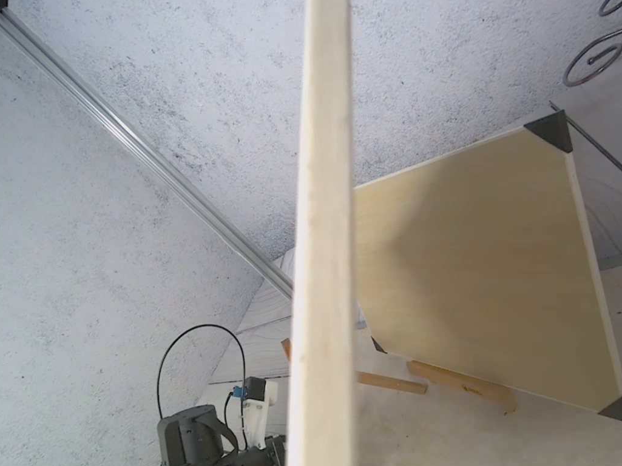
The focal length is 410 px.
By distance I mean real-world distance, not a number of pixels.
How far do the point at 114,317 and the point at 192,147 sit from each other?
37.6cm

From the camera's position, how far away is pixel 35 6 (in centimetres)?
86.0

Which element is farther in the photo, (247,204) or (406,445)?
(247,204)

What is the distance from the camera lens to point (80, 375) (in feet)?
2.460

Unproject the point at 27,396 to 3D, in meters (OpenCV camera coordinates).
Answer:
(-0.503, 0.271, 0.696)

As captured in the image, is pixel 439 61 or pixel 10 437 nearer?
pixel 439 61

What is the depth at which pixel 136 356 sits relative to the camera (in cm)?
81.8

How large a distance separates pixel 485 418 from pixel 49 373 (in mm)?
750

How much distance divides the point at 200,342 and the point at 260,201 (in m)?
0.328

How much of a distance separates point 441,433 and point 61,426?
2.195ft

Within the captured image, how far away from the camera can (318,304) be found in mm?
70

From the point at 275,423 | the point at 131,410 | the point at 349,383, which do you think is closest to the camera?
the point at 349,383

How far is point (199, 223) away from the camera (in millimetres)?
984

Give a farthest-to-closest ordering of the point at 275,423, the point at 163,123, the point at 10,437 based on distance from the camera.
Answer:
the point at 163,123, the point at 10,437, the point at 275,423

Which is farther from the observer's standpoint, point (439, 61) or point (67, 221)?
point (67, 221)

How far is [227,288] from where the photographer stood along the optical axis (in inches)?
38.64

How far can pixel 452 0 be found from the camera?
0.540 meters

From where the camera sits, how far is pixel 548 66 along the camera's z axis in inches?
20.92

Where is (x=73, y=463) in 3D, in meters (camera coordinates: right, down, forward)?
(-0.434, 0.393, 0.702)

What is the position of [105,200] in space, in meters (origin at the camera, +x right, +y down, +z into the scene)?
(-0.426, -0.056, 0.869)

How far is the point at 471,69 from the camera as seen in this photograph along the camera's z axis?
57.9cm

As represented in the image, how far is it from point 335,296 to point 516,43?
0.571 meters

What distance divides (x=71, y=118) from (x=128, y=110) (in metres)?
0.115
